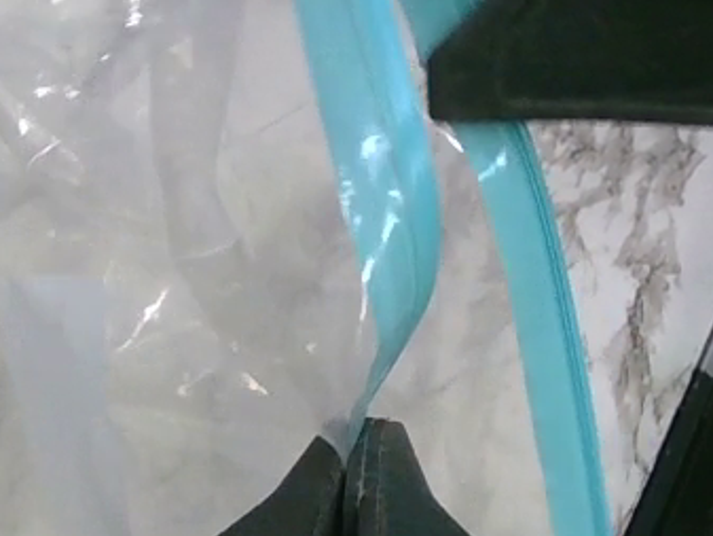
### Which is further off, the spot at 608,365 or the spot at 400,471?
The spot at 608,365.

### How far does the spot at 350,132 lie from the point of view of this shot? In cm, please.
12.5 centimetres.

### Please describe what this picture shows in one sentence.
Dark gripper fingers pinch the edge of a transparent bag with blue strips along its opening, which lies on a white surface with brownish-grey marbling.

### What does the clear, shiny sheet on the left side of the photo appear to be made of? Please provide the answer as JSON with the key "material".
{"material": "plastic"}

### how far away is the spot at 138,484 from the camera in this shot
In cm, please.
34.9 centimetres.

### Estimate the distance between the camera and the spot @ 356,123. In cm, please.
12.4 centimetres.

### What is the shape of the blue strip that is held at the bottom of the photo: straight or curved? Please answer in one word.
Curved

